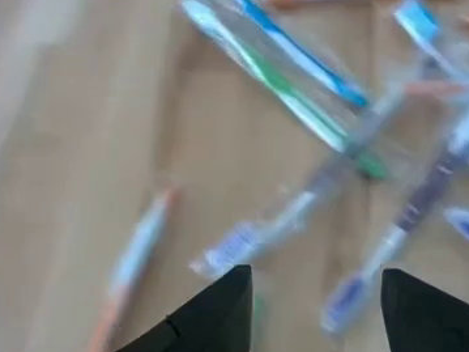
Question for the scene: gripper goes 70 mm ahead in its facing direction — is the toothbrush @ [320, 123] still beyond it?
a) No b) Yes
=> b)
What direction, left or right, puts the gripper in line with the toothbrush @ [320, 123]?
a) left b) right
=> b)
